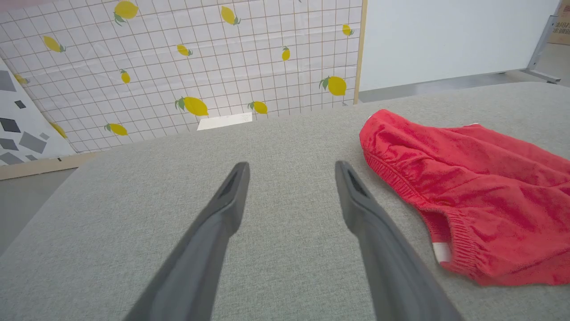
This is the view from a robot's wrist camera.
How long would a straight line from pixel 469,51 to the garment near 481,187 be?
approximately 132.6 centimetres
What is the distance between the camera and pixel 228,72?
approximately 83.2 centimetres
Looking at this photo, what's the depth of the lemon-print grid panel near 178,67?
approximately 79.4 centimetres
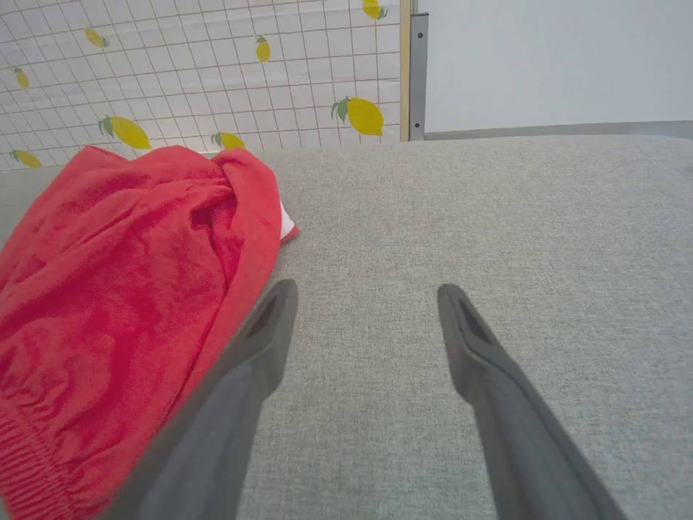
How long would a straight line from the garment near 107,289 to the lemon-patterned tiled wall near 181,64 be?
approximately 79.7 centimetres
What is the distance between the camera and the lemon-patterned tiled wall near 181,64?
approximately 78.2 centimetres
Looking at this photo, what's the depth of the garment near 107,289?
approximately 17.0 centimetres
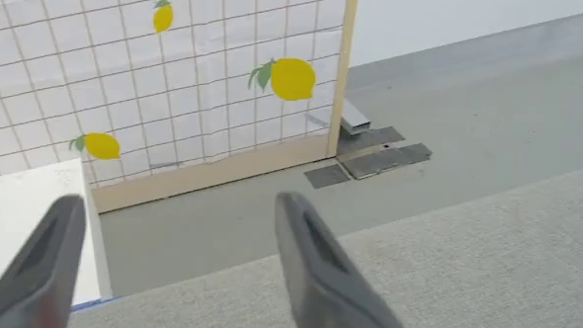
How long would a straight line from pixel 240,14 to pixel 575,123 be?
approximately 75.6 centimetres
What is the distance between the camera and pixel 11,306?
approximately 7.1 centimetres
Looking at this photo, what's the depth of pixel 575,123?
approximately 112.4 centimetres
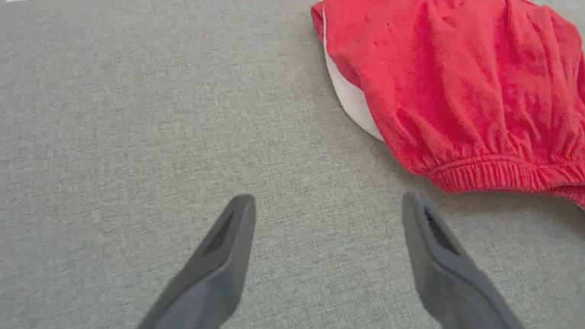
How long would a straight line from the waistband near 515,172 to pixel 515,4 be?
approximately 13.2 centimetres
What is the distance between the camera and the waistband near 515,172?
approximately 19.8 centimetres
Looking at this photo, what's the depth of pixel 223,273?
approximately 8.4 centimetres
